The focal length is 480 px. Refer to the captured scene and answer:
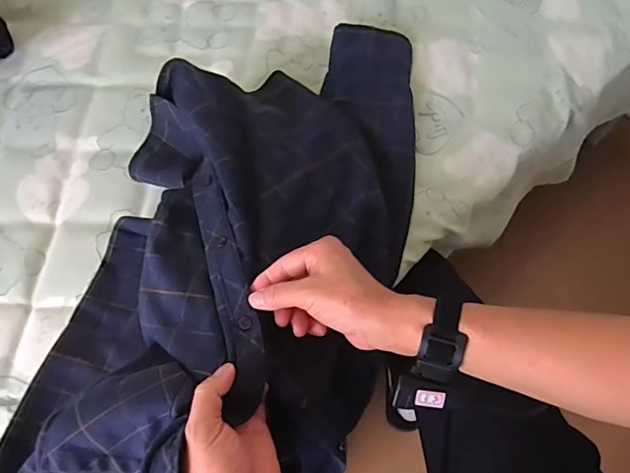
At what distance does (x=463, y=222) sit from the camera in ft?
1.987

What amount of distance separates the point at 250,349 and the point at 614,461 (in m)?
0.577

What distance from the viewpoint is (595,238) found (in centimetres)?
144.0

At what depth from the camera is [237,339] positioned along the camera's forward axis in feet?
1.420

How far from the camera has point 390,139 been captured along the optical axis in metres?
0.620

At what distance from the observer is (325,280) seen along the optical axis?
40.7 centimetres

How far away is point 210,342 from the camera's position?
43.7cm

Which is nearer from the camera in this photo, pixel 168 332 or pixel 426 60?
pixel 168 332

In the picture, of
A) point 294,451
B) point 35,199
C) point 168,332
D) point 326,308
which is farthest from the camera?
point 35,199

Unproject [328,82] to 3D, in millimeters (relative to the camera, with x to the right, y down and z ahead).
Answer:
(22, -203, 662)

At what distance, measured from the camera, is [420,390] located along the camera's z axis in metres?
0.394

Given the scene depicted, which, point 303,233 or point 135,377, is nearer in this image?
point 135,377

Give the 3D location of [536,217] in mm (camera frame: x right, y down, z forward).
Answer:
(735, -64, 1535)

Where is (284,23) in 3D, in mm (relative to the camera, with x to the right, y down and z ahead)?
(-40, -311, 749)

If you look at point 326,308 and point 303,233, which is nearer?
point 326,308

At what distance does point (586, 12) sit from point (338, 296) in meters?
0.608

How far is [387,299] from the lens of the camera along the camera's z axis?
15.56 inches

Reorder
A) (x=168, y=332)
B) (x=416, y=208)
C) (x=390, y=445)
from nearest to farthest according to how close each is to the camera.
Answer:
(x=168, y=332) < (x=416, y=208) < (x=390, y=445)

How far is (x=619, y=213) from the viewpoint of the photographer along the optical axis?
135.1 centimetres

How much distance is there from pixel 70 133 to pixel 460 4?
570 mm

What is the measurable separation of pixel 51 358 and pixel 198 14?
0.522 m

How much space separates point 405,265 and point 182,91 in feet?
1.070

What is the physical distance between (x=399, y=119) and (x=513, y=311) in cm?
34.7
